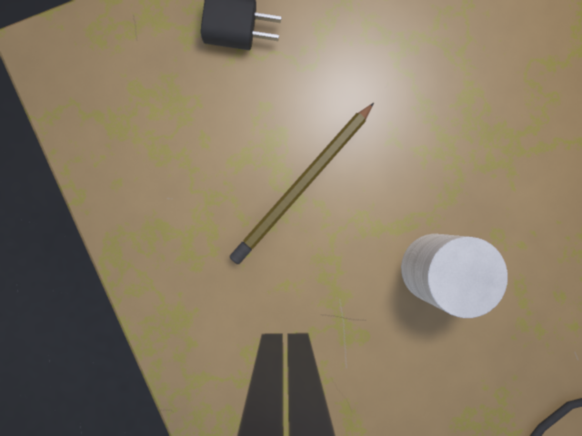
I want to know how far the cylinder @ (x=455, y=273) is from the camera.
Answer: Looks like 0.270 m.
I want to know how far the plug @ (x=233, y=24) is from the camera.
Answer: Looks like 0.295 m.
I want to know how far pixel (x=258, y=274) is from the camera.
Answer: Looks like 0.317 m.
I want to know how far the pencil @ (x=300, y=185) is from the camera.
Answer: Looks like 0.310 m.
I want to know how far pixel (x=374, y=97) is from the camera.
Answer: Looks like 0.322 m.
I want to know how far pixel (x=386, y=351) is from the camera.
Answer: Looks like 0.322 m.
